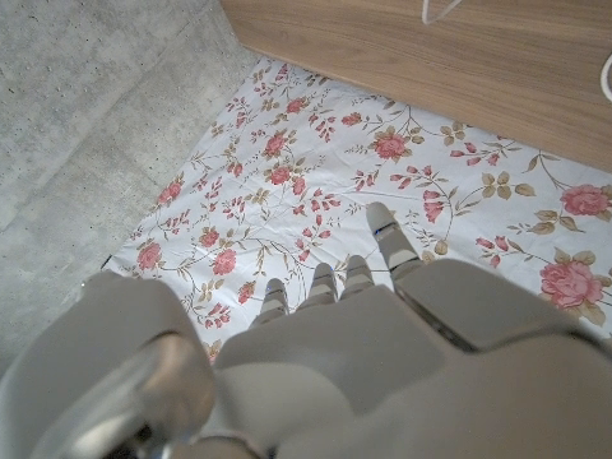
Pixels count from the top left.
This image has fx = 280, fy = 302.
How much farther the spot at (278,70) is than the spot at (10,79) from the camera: 30 centimetres.
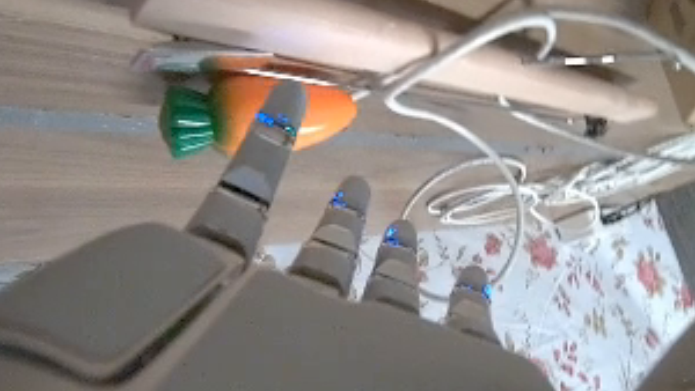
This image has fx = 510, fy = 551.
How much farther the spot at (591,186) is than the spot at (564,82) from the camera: 32 centimetres.
